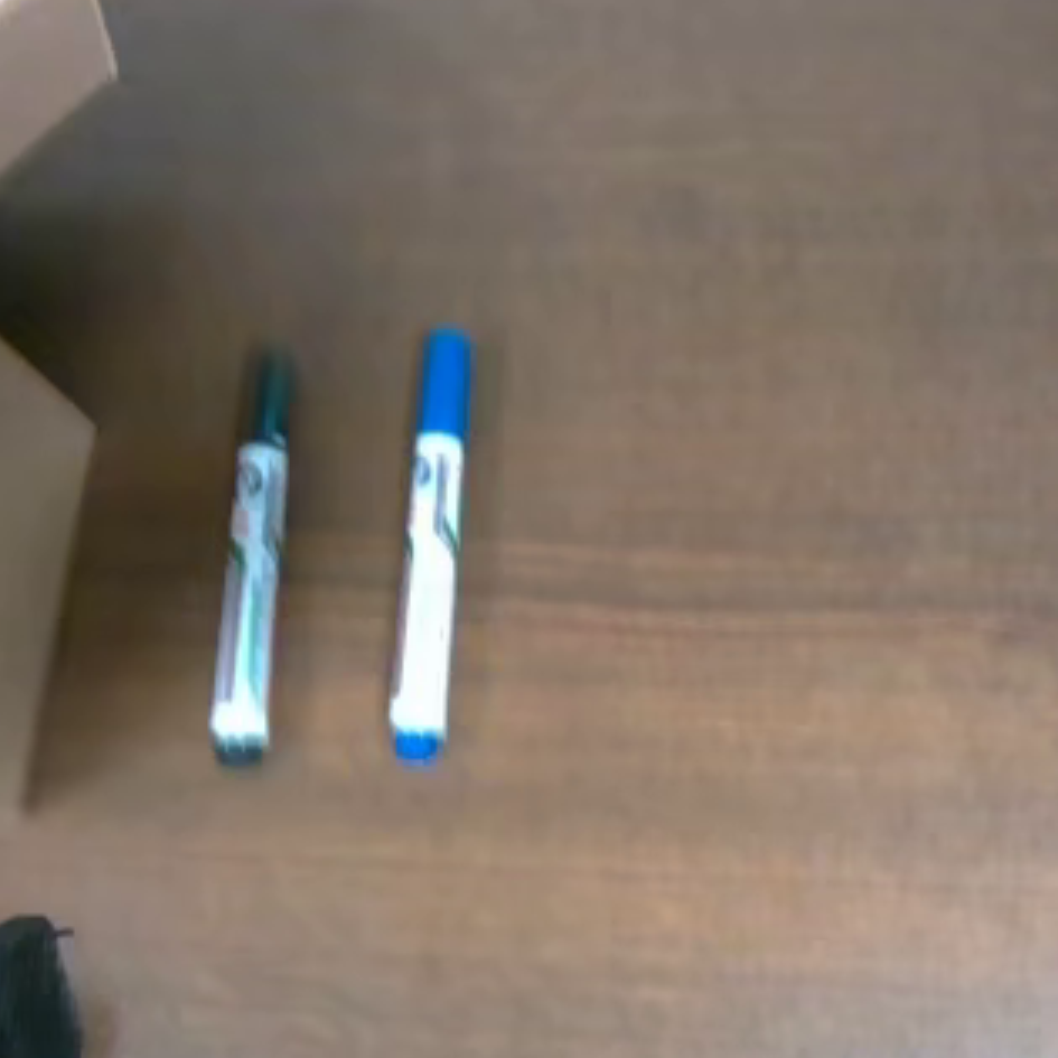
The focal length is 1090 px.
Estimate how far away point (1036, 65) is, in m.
0.395
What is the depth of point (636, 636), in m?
0.336
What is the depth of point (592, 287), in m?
0.379
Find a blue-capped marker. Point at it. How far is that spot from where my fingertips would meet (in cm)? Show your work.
Where the fingertips would meet: at (599, 974), depth: about 9.5 cm
Blue-capped marker: at (445, 398), depth: about 35.0 cm
Forward = object depth - fingertip depth = 35.0 - 9.5 = 25.5 cm
Right of the fingertips: about -5.0 cm
Down from the fingertips: about -9.1 cm
Total distance = sqrt(forward^2 + right^2 + down^2) = sqrt(25.5^2 + (-5.0)^2 + (-9.1)^2) = 27.5 cm
